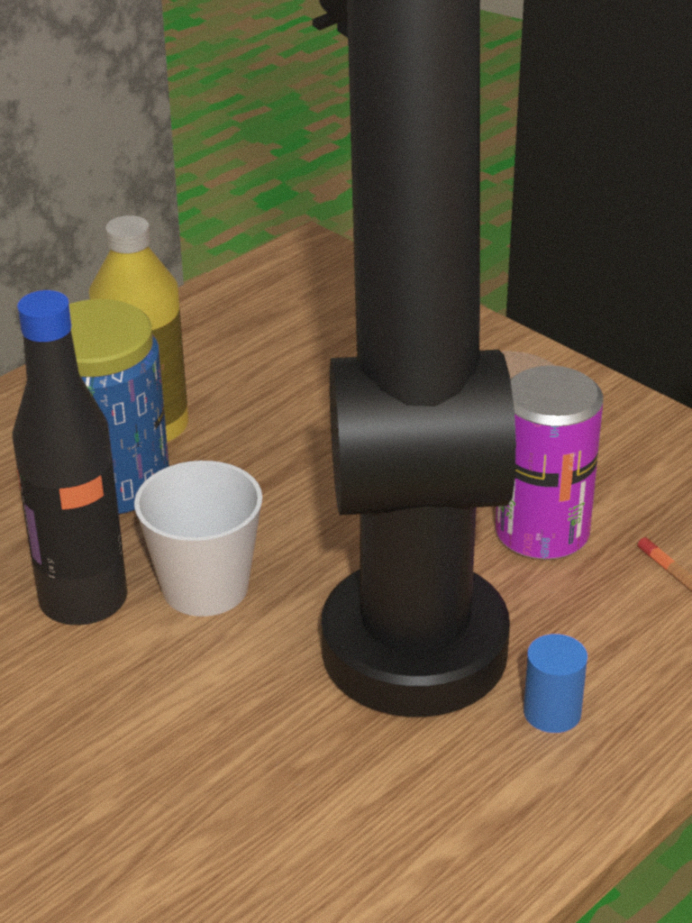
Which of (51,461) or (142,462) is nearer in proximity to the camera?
(51,461)

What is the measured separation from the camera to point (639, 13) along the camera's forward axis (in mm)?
1577

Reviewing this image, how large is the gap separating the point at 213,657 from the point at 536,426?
10.10 inches

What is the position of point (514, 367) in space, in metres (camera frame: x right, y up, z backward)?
(0.134, 0.074, -1.367)

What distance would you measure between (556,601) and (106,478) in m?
0.310

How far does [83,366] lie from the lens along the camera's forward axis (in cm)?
115.0

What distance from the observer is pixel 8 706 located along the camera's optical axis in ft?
3.551

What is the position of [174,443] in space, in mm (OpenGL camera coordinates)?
(-129, 14, -1299)

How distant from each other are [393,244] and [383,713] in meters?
0.309

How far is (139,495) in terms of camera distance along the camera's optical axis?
1.127 m

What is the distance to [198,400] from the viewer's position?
4.402 ft

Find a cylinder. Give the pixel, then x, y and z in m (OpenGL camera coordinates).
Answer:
[555, 682], at (0.125, -0.132, -1.034)

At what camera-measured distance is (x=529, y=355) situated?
138.0 centimetres

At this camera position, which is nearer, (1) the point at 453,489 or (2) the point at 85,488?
(1) the point at 453,489

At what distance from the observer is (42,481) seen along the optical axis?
1069 mm

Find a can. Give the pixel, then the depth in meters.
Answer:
(552,462), 1.132 meters

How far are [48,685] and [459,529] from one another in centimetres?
28.6

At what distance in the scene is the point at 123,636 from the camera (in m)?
1.131
